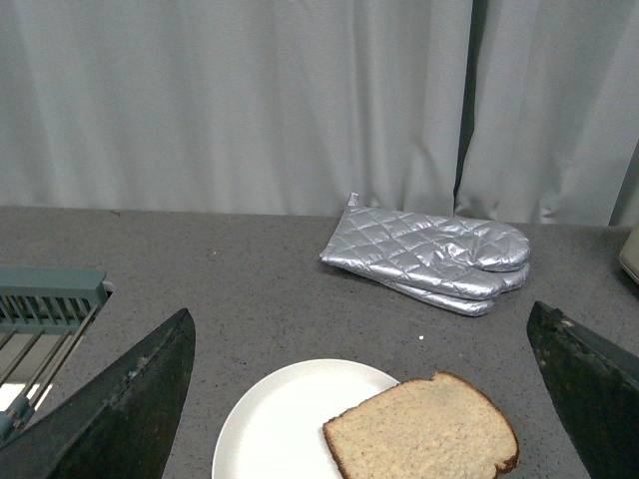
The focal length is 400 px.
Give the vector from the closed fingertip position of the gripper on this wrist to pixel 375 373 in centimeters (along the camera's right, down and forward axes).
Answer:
(4.4, 10.5, 28.2)

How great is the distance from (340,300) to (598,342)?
41.2 centimetres

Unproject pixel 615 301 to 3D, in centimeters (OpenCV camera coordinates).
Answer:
(38.2, 7.3, 50.8)

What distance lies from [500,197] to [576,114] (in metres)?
0.152

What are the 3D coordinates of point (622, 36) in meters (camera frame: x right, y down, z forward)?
(0.386, -0.266, 0.504)

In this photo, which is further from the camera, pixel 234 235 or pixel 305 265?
pixel 234 235

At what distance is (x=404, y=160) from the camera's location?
0.605 meters

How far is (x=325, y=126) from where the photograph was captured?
22.53 inches

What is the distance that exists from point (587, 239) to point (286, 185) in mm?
482

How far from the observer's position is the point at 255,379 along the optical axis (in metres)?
0.395

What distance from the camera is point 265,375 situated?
399mm

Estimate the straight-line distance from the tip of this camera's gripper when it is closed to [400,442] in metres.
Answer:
0.263

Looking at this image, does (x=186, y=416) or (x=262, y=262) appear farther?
(x=262, y=262)

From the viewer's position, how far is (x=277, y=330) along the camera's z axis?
0.445 metres

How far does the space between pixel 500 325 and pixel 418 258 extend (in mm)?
123

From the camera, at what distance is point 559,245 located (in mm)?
607

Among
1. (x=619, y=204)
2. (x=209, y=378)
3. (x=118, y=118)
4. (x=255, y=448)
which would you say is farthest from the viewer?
(x=619, y=204)

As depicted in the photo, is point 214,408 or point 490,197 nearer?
point 214,408

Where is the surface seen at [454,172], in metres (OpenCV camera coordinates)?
(0.204, -0.111, 0.599)

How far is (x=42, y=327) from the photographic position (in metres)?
0.485

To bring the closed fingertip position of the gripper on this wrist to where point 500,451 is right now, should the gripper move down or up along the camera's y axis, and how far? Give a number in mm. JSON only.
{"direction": "down", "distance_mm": 140}

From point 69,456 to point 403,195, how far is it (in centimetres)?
61.2

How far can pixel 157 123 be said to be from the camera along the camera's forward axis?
1.907 feet

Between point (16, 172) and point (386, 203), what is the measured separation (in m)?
0.596

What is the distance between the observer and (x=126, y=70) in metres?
0.541

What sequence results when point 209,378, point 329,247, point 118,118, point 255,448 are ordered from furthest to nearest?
1. point 118,118
2. point 329,247
3. point 209,378
4. point 255,448

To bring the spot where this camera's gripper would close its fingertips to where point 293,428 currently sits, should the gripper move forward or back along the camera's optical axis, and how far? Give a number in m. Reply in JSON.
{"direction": "forward", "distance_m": 0.250}
